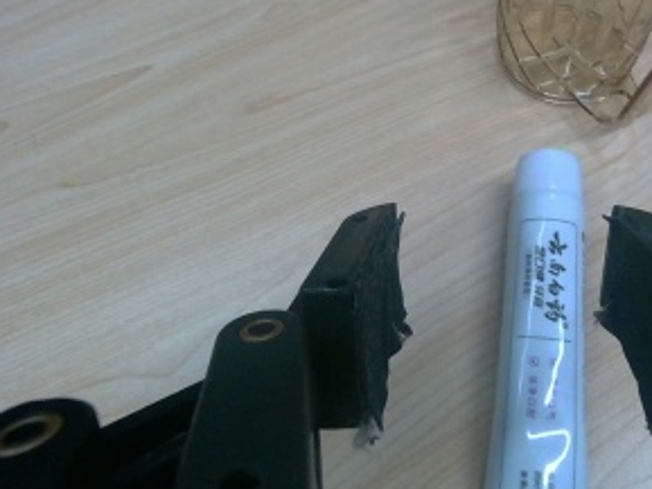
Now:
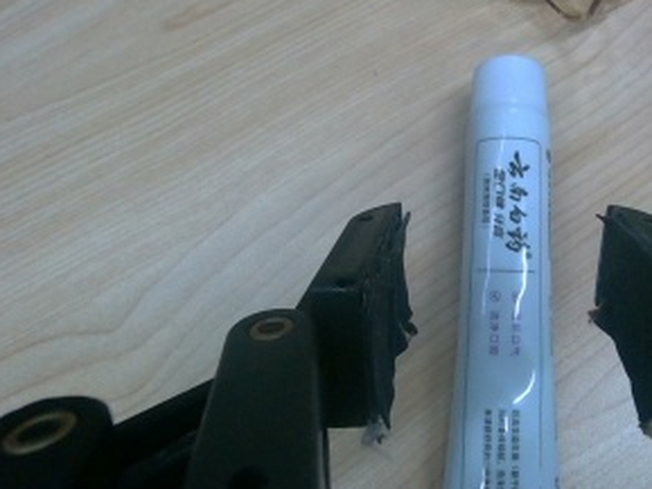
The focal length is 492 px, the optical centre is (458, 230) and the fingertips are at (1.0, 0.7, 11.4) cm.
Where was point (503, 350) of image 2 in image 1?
[539, 413]
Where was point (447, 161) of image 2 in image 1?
[489, 238]
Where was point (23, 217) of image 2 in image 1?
[103, 265]
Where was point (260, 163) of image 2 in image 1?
[319, 230]
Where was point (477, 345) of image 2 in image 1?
[515, 408]
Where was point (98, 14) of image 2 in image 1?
[191, 96]
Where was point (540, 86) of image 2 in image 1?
[576, 176]
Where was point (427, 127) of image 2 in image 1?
[472, 207]
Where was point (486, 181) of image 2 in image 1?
[527, 256]
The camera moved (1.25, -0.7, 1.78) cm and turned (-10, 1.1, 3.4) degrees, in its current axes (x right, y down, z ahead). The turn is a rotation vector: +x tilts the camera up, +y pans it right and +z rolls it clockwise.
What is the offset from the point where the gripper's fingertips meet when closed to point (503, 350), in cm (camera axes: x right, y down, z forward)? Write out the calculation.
In image 1: (539, 413)
Lens distortion: small
With the camera's turn undone = (539, 413) rotated by (10, -1.1, -3.4) degrees = (534, 315)
Shift in y = 315 - 350 = -35 px
Pixels from centre = 315 - 230 = 85 px
Depth = (focal length * move down - pixels from centre * move ahead) / shift = (492 * (-0.7) - 85 * 1.78) / (-35) = (-344.4 - 151.3) / (-35) = -495.7 / (-35) = 14.2 cm
Right of the camera = (x - centre x) * depth / focal length = (503 - 458) * 14.2 / 492 = 1.3 cm
Down from the camera = (y - centre y) * depth / focal length = (350 - 230) * 14.2 / 492 = 3.5 cm
Offset = (right, down, depth) - fingertips = (1.3, 3.5, 14.2) - (1.0, 0.7, 11.4) = (0.3, 2.8, 2.8) cm
If I closed now, would that point be between the fingertips? no
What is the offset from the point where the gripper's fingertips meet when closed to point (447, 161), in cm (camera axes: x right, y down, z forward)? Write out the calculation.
In image 1: (489, 238)
Lens distortion: small
With the camera's turn undone = (489, 238) rotated by (10, -1.1, -3.4) degrees = (478, 150)
Shift in x = 478 - 447 = 31 px
Pixels from centre = 478 - 458 = 20 px
Depth = (focal length * move right - pixels from centre * move ahead) / shift = (492 * 1.25 - 20 * 1.78) / 31 = (615 - 35.6) / 31 = 579.4 / 31 = 18.7 cm
Right of the camera = (x - centre x) * depth / focal length = (447 - 458) * 18.7 / 492 = -0.4 cm
Down from the camera = (y - centre y) * depth / focal length = (161 - 230) * 18.7 / 492 = -2.6 cm
Offset = (right, down, depth) - fingertips = (-0.4, -2.6, 18.7) - (1.0, 0.7, 11.4) = (-1.4, -3.3, 7.3) cm
If I closed now, would that point be between the fingertips? no
